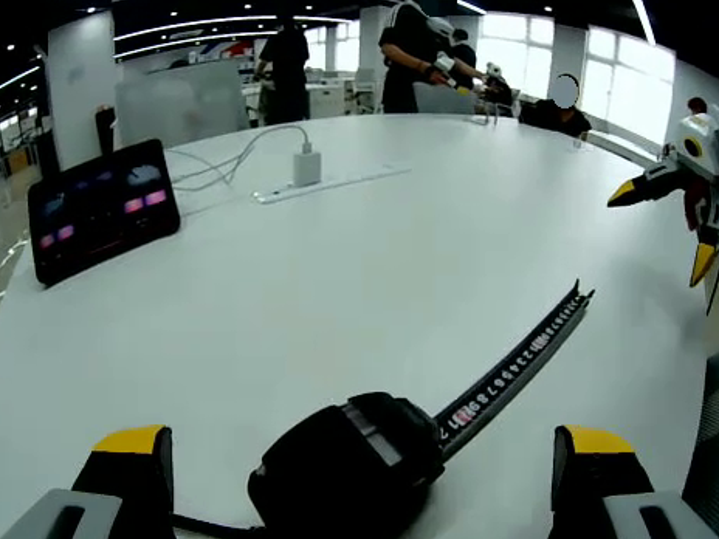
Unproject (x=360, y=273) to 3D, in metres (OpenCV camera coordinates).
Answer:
(0.001, 0.004, 0.331)

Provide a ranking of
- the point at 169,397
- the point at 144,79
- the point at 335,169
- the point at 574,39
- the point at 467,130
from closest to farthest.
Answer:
the point at 169,397 < the point at 335,169 < the point at 144,79 < the point at 467,130 < the point at 574,39

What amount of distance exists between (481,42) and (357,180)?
6434mm

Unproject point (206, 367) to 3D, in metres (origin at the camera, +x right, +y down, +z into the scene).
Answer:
(-0.118, 0.074, 0.225)

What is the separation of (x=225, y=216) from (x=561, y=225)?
1.708 feet

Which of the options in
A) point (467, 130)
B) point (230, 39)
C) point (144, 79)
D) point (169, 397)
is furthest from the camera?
point (230, 39)

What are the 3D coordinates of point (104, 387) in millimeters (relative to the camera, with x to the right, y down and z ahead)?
(-209, 93, 193)

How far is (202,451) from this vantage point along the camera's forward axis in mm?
168

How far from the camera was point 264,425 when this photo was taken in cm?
19.0

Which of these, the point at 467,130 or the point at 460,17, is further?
the point at 460,17

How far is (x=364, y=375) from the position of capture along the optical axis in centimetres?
22.9

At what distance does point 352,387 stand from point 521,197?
0.498 m

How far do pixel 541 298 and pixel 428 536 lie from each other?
0.260 meters

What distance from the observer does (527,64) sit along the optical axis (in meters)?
4.338

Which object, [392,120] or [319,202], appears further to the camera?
[392,120]

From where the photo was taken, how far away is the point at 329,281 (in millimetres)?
320

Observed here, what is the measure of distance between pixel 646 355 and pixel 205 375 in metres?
0.410

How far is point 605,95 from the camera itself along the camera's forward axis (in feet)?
11.433

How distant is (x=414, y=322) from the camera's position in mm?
274

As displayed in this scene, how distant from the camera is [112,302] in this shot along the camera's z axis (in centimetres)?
27.6

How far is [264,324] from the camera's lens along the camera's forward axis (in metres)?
0.267

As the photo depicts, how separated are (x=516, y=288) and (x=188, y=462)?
33.3cm

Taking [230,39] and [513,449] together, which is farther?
[230,39]
